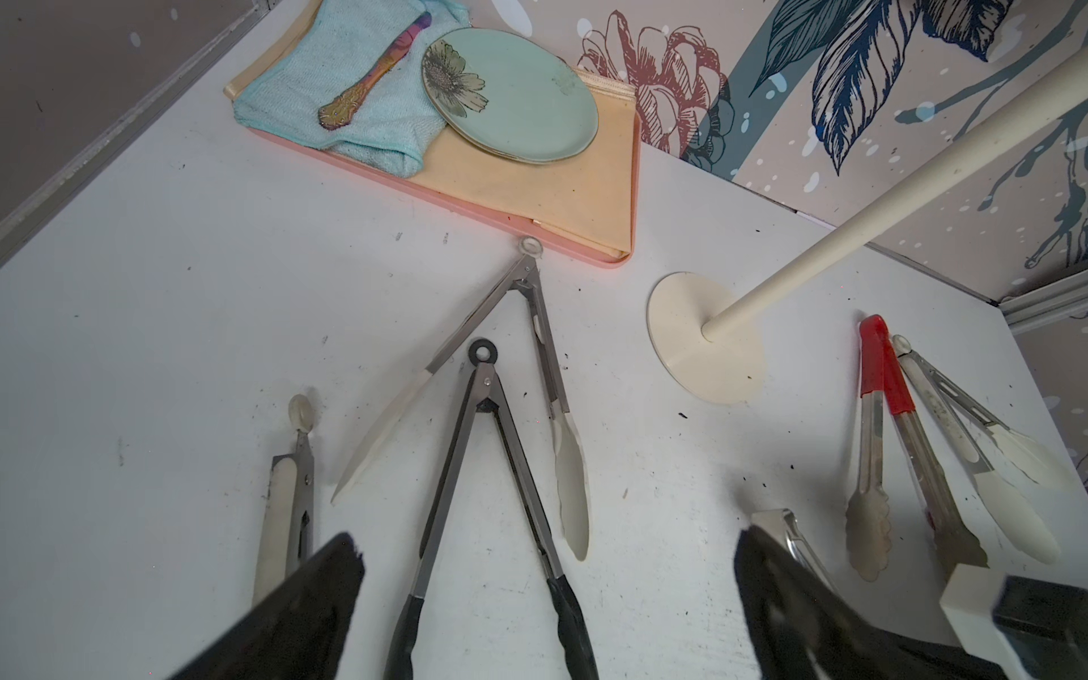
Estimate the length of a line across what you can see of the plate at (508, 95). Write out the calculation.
Actual size ≈ 19.6 cm
Opposite edges: (427, 49), (589, 143)
Size in the image = √((589 − 427)² + (143 − 49)²) = 187 px
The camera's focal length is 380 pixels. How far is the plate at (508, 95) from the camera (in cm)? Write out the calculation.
Depth = focal length × actual size ÷ size in the image = 380 × 19.6 ÷ 187 = 39.8 cm
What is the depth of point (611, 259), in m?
0.385
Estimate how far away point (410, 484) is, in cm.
25.6
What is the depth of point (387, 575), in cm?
23.2
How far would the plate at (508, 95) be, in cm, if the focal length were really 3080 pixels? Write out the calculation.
Depth = focal length × actual size ÷ size in the image = 3080 × 19.6 ÷ 187 = 322.8 cm
